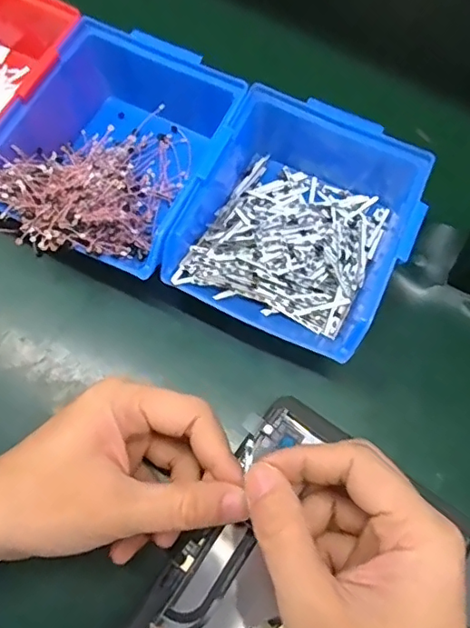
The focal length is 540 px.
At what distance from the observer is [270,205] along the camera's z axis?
37.1 cm

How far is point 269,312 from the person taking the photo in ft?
1.10

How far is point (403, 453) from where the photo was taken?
1.082ft

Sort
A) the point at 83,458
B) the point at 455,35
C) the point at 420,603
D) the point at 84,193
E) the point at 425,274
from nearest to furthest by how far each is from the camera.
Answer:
1. the point at 420,603
2. the point at 83,458
3. the point at 84,193
4. the point at 425,274
5. the point at 455,35

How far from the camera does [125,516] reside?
0.748ft

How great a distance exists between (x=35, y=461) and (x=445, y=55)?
1.719 ft

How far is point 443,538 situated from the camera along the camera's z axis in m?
0.20

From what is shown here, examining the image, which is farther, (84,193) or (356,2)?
(356,2)

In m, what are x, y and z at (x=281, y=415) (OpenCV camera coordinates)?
(0.027, 0.058, 0.306)

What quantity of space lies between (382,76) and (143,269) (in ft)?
1.24

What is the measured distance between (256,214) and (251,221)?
1.1cm

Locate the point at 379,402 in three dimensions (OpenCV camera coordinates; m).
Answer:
(0.093, 0.057, 0.346)

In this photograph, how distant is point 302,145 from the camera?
14.80 inches

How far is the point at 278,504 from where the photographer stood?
0.711ft

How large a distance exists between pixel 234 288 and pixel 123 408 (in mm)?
116

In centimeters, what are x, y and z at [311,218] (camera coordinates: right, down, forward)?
(5.2, -6.5, 36.7)

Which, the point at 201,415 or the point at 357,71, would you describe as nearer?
the point at 201,415

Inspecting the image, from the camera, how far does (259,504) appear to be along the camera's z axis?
223 mm

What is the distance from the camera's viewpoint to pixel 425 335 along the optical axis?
35.5 centimetres

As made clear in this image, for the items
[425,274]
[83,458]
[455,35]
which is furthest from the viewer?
[455,35]

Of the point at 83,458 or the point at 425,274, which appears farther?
the point at 425,274

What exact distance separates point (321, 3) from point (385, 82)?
3.87 inches

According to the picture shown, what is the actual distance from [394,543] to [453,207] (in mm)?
443
